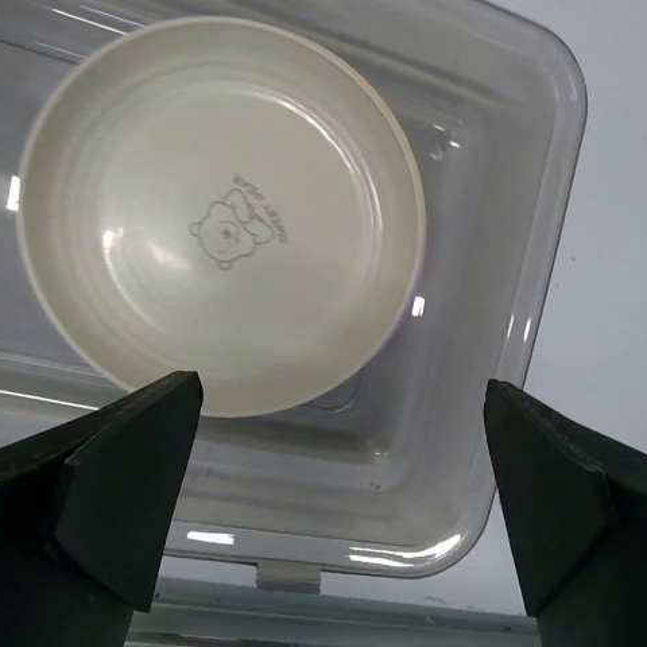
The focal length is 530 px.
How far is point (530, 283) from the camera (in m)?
0.291
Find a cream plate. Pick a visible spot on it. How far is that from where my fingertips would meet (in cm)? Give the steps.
Where the fingertips would meet: pixel (338, 388), depth: about 14.9 cm
Cream plate: pixel (223, 214), depth: about 28.8 cm
Forward = object depth - fingertip depth = 28.8 - 14.9 = 13.9 cm
Right of the fingertips: about -6.9 cm
Down from the fingertips: about -7.9 cm
Straight-line distance = sqrt(forward^2 + right^2 + down^2) = sqrt(13.9^2 + (-6.9)^2 + (-7.9)^2) = 17.4 cm
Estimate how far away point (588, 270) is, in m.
0.399
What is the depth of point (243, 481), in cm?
35.2
